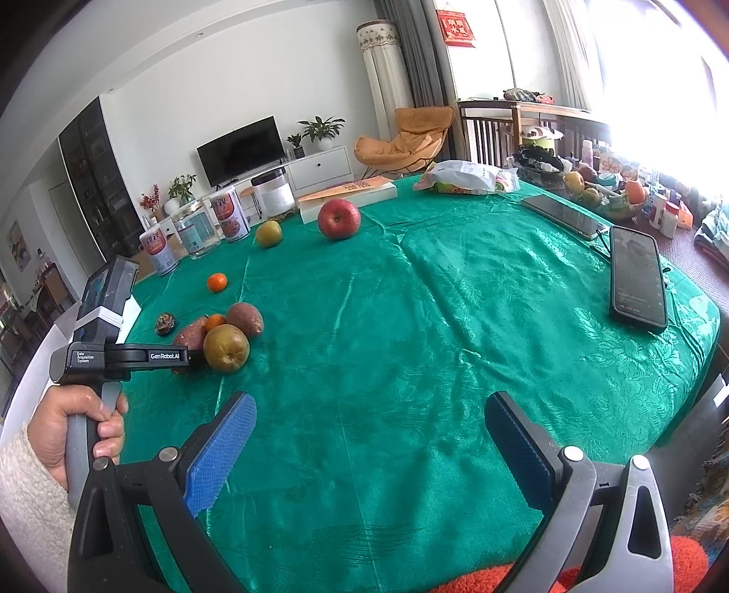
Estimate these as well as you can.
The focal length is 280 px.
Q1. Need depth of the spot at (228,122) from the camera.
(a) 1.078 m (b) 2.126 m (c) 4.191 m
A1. b

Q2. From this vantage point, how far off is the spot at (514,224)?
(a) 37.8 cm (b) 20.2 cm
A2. a

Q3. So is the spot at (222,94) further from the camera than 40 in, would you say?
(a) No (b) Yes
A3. b

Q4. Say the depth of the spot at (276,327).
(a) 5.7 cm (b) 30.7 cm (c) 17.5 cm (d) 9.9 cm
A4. b

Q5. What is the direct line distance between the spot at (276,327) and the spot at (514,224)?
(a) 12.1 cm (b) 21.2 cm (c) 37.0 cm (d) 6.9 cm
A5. c

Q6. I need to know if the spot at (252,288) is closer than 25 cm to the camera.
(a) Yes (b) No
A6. b

